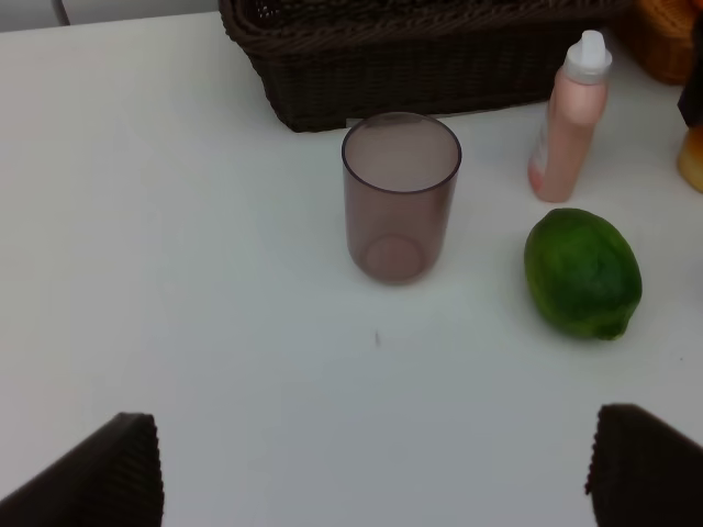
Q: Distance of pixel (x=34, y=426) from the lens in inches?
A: Roughly 15.7 inches
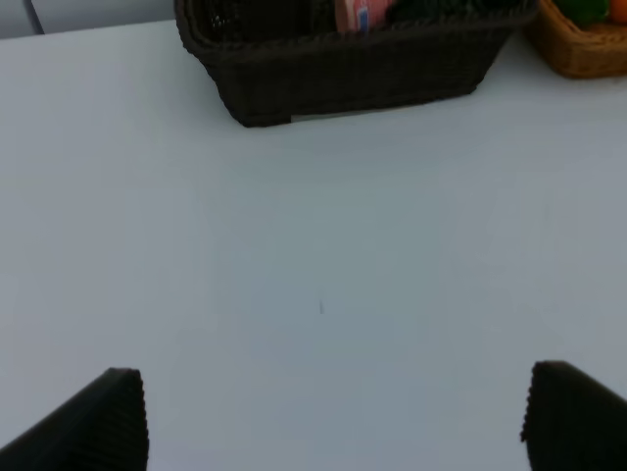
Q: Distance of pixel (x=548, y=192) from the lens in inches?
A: Roughly 20.6 inches
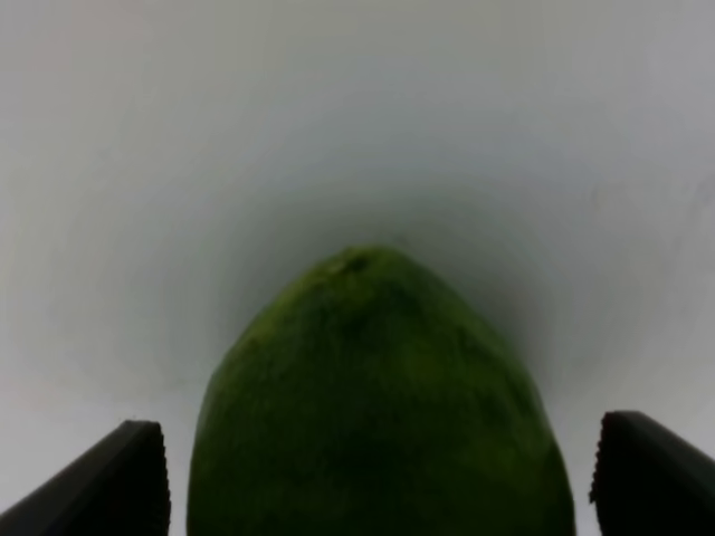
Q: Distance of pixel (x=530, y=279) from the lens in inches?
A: Roughly 5.2 inches
